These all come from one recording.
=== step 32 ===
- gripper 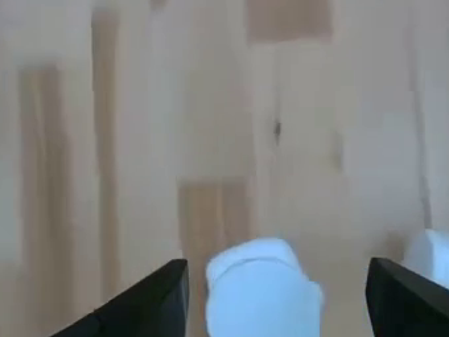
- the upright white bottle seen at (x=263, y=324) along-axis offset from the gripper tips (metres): 0.027
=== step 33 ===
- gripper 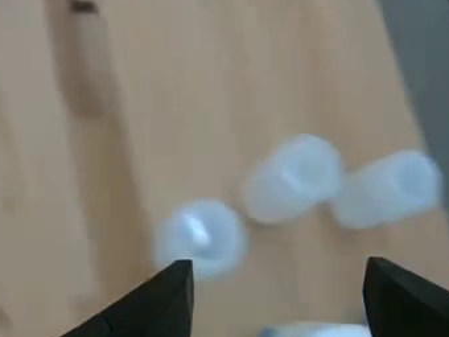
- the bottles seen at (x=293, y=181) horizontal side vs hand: right
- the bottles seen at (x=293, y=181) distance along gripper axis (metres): 0.084
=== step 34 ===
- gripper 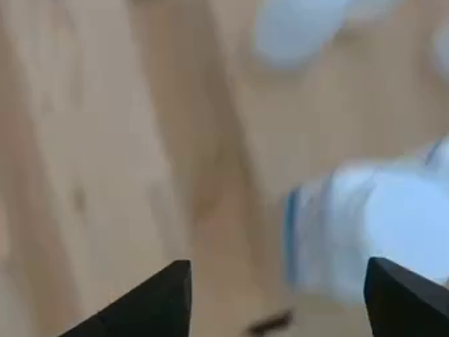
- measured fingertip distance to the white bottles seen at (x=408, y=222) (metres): 0.056
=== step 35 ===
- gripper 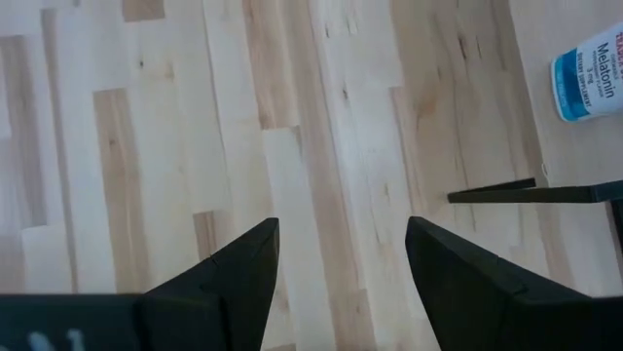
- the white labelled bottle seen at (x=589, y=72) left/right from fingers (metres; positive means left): -0.164
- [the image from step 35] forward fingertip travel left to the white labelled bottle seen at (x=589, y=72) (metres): 0.112
